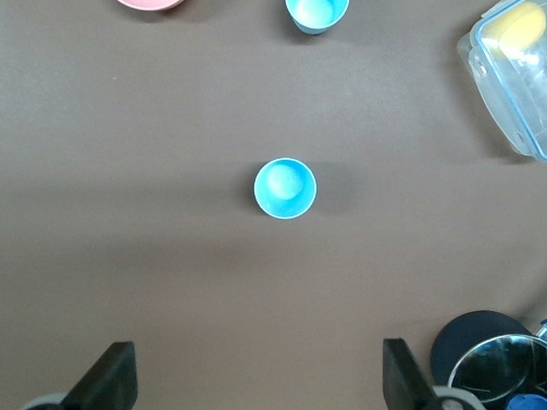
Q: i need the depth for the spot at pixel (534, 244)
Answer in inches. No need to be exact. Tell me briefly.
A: From the viewpoint of this photo, the spot at pixel (534, 244) is 24 inches away.
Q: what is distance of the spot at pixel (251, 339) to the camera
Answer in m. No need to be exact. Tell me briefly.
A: Relative to the camera, the spot at pixel (251, 339) sits at a depth of 0.65 metres.
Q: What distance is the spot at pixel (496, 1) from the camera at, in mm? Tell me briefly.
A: The range from the camera to the spot at pixel (496, 1) is 551 millimetres.
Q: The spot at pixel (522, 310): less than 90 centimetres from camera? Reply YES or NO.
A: YES
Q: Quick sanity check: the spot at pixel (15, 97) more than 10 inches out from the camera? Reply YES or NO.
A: YES
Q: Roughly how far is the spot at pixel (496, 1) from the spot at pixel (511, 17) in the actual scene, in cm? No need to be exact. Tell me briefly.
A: The spot at pixel (496, 1) and the spot at pixel (511, 17) are 6 centimetres apart.
